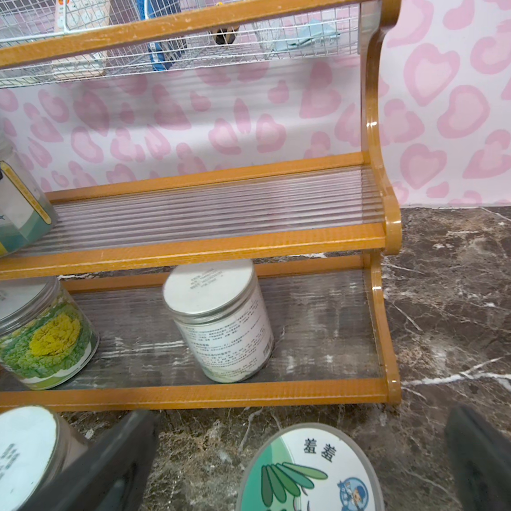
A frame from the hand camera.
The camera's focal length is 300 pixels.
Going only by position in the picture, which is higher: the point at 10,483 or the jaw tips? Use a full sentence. In the picture, the jaw tips appear higher than the point at 10,483.
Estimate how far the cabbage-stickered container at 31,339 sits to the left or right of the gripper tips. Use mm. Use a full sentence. Lining my fingers up with the cabbage-stickered container at 31,339 takes a sideways move of 267 millimetres to the left.
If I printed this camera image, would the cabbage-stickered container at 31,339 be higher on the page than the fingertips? Yes.
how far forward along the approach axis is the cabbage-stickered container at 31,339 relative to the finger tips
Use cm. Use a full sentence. Counting only the direction the gripper points, the cabbage-stickered container at 31,339 is ahead of the jaw tips by 17.0 centimetres.
